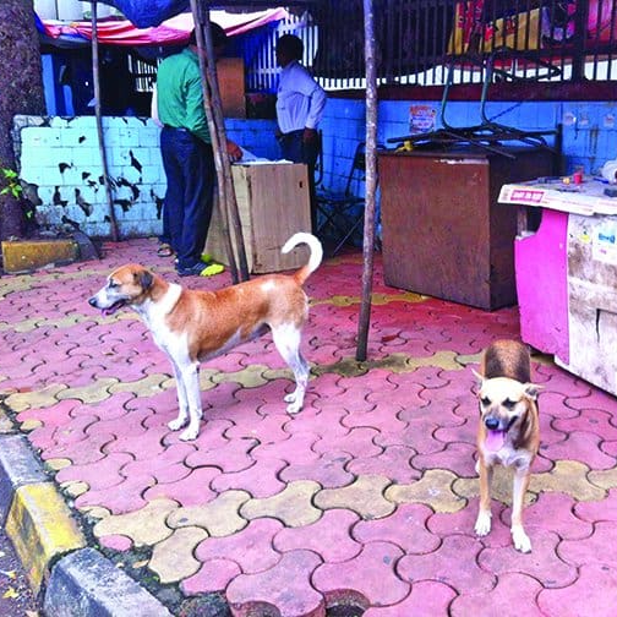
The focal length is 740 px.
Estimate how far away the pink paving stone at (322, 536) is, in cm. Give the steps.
Endpoints: (275, 548), (356, 541)
Actual size ~ 33.5 cm
Size in the image = sqrt((356 - 275)**2 + (548 - 541)**2) = 81 px
Depth = focal length * actual size / size in the image = 740 * 33.5 / 81 = 306.0 cm
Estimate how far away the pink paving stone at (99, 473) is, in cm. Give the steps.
Endpoints: (59, 472), (132, 461)
Actual size ~ 37.0 cm
Size in the image = sqrt((132 - 59)**2 + (472 - 461)**2) = 74 px
Depth = focal length * actual size / size in the image = 740 * 37.0 / 74 = 370.0 cm
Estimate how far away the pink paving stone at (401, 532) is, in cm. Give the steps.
Endpoints: (354, 535), (433, 514)
Actual size ~ 34.3 cm
Size in the image = sqrt((433 - 354)**2 + (535 - 514)**2) = 82 px
Depth = focal length * actual size / size in the image = 740 * 34.3 / 82 = 309.5 cm
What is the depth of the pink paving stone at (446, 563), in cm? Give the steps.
Endpoints: (398, 573), (492, 573)
Actual size ~ 36.1 cm
Size in the image = 492 - 398 = 94 px
Depth = focal length * actual size / size in the image = 740 * 36.1 / 94 = 284.2 cm
